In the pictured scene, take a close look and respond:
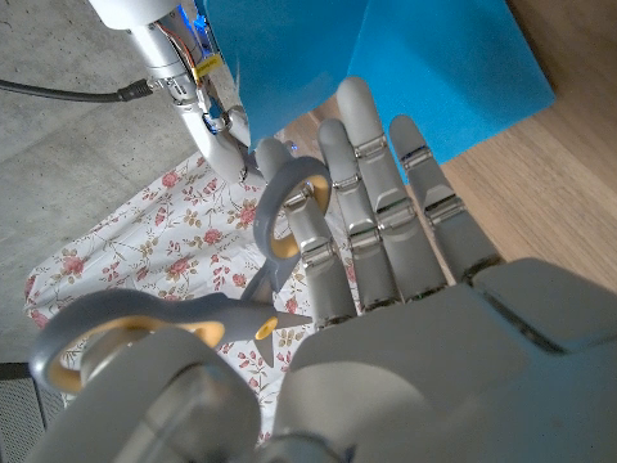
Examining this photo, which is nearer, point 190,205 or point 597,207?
point 597,207

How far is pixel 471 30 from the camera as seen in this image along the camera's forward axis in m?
0.167

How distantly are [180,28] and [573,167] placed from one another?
32.7 cm

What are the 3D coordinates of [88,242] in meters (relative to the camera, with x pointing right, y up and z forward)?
(-0.712, -0.035, 1.016)

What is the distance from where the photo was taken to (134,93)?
325mm

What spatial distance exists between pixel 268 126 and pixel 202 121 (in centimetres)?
11.0

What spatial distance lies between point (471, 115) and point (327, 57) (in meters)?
0.133

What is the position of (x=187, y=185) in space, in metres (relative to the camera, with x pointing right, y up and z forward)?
(-0.398, 0.139, 1.006)

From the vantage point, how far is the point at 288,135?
31.02 inches

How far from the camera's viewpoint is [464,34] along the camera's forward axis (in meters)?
0.173

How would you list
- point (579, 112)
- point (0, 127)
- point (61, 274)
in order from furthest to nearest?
1. point (61, 274)
2. point (0, 127)
3. point (579, 112)

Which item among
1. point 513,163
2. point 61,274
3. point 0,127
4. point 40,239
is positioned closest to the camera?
point 513,163

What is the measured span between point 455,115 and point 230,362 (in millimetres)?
762

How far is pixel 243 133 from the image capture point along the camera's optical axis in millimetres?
348

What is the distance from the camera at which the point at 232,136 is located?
36.1cm

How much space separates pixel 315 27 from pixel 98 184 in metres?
1.126

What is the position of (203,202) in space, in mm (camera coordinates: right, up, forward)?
(-336, 86, 979)

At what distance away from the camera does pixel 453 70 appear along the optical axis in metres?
0.194

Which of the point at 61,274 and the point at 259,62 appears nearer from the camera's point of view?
the point at 259,62

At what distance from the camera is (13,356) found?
148.3cm

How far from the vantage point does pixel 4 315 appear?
1276 millimetres

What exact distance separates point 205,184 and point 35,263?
73.4 centimetres
